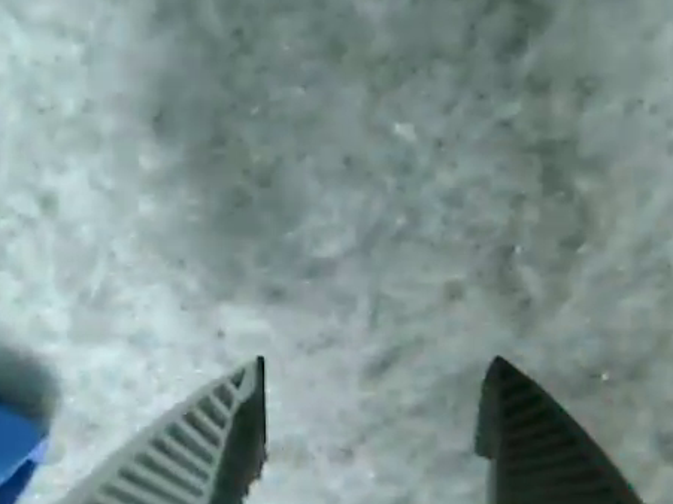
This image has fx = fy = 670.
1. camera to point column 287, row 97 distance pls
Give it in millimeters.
112 millimeters
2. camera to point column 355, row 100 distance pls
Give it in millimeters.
113 millimeters
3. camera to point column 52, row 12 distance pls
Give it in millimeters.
102 millimeters
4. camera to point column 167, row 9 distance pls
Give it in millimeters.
103 millimeters
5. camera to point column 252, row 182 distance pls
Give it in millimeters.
119 millimeters
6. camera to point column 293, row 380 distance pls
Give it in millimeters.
143 millimeters
